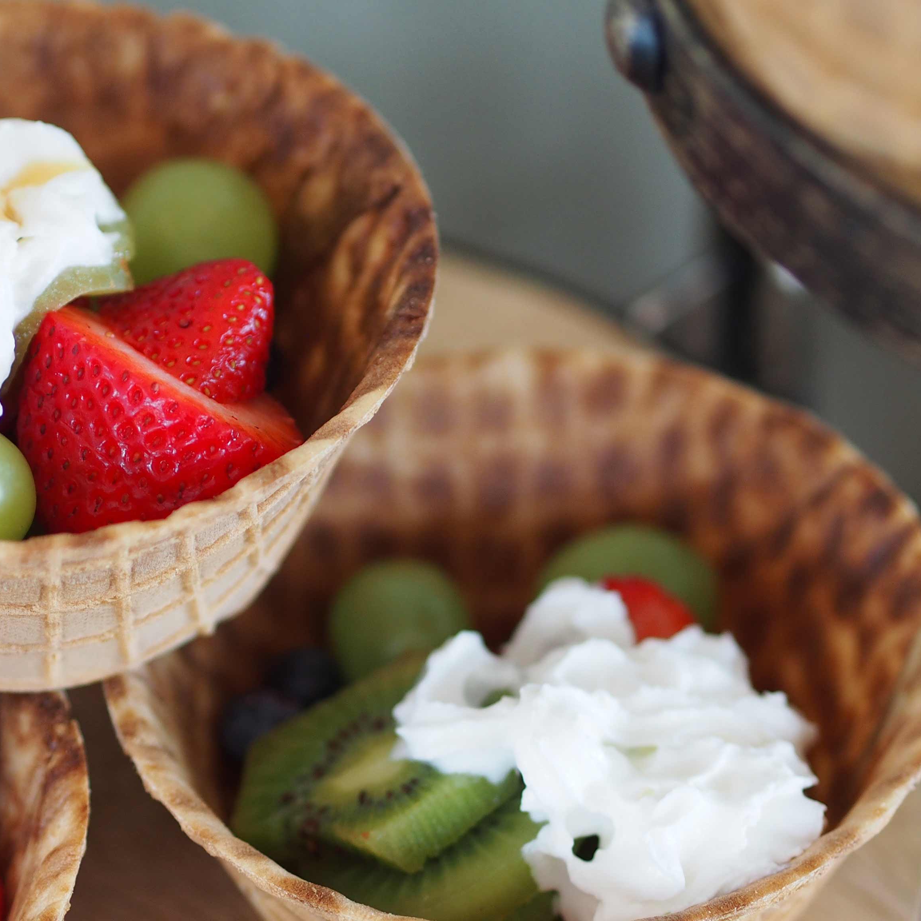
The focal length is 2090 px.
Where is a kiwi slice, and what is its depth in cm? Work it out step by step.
Location: (356, 782)
Endpoints: (245, 779), (520, 788)
Apparent size = √((520 - 245)² + (788 - 779)²) = 275 px
True size ≈ 3.5 cm
Distance from the camera = focal length · true size / apparent size = 2090 · 3.5 / 275 = 26.6 cm
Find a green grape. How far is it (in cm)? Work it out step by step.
Location: (642, 563)
Endpoints: (562, 548), (714, 582)
Apparent size = √((714 - 562)² + (582 - 548)²) = 156 px
True size ≈ 2.3 cm
Distance from the camera = focal length · true size / apparent size = 2090 · 2.3 / 156 = 30.8 cm
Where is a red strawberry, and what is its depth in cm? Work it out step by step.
Location: (128, 431)
Endpoints: (20, 402), (282, 454)
Apparent size = √((282 - 20)² + (454 - 402)²) = 267 px
True size ≈ 3.1 cm
Distance from the camera = focal length · true size / apparent size = 2090 · 3.1 / 267 = 24.3 cm
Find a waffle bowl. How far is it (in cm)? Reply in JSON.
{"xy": [549, 489], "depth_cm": 32.4}
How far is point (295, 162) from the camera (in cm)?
28.5
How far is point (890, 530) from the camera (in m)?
0.29
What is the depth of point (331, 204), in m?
0.28
